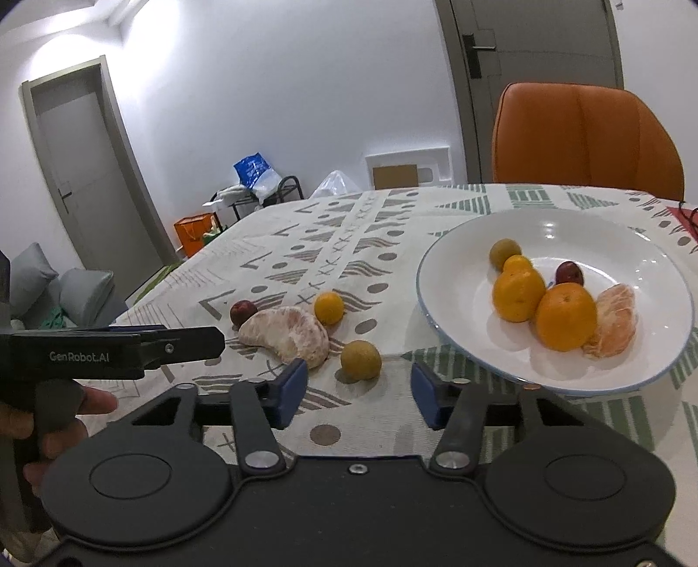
width of the small yellow-green round fruit seen at (360, 359) in scene (centimetres):
3
closer: the small yellow-green round fruit seen at (360, 359) or the white plate:
small yellow-green round fruit
the dark red fruit seen at (243, 309) camera range (centimetres):
28
